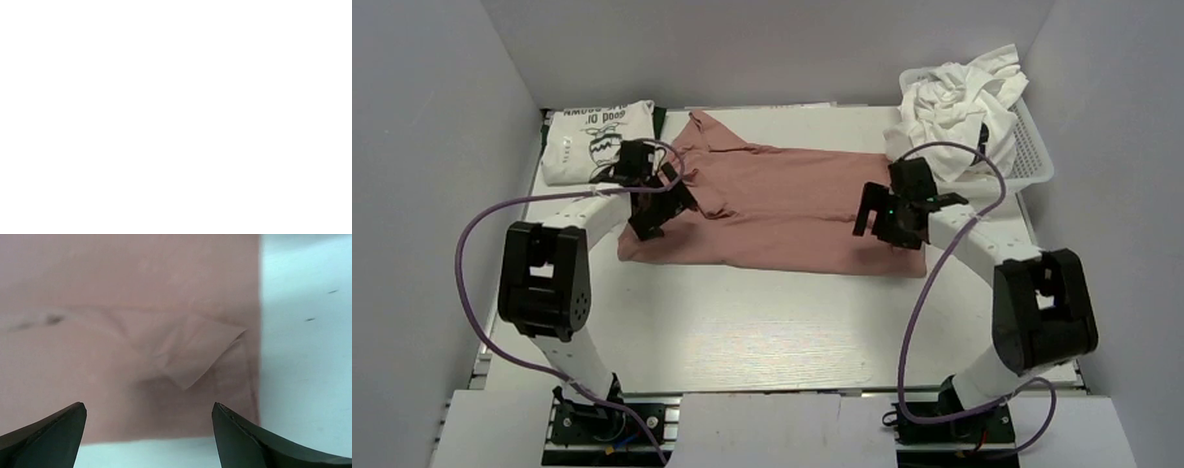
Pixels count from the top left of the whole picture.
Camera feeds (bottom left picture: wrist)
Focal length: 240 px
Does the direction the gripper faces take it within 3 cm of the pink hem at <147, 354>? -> yes
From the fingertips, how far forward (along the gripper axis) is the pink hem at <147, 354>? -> 6.3 cm
